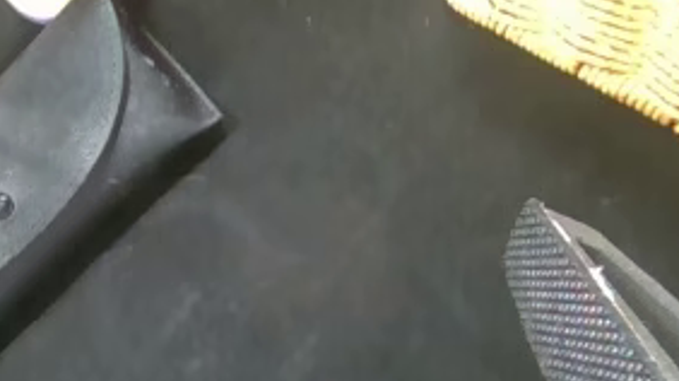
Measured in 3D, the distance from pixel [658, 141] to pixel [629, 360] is 18 cm.
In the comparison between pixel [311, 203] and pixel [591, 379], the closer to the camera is pixel [591, 379].
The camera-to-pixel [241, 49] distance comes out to 30 cm.
